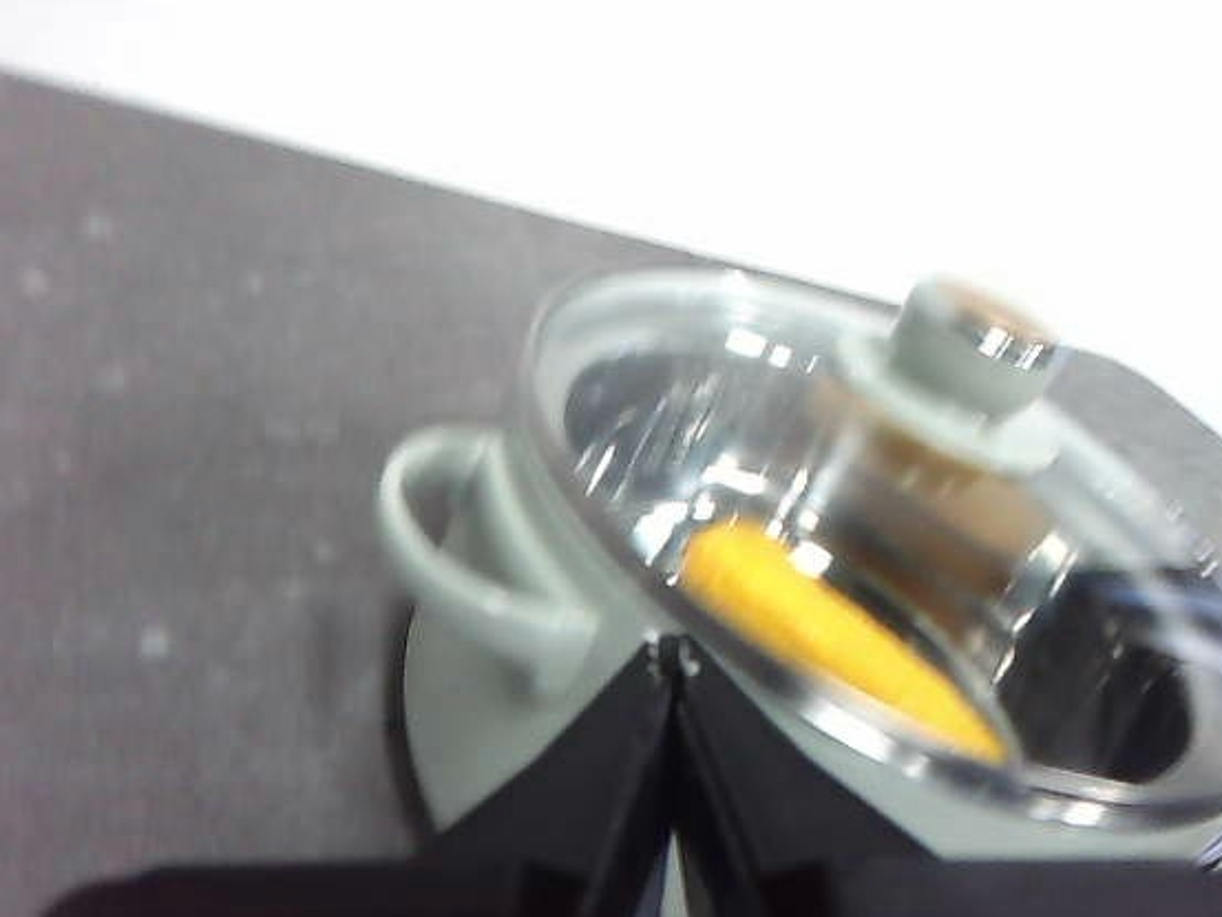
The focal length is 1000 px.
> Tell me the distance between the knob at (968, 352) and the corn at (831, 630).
10.8 cm.
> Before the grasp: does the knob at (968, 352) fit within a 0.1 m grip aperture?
Yep.
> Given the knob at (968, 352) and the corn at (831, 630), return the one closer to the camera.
The knob.
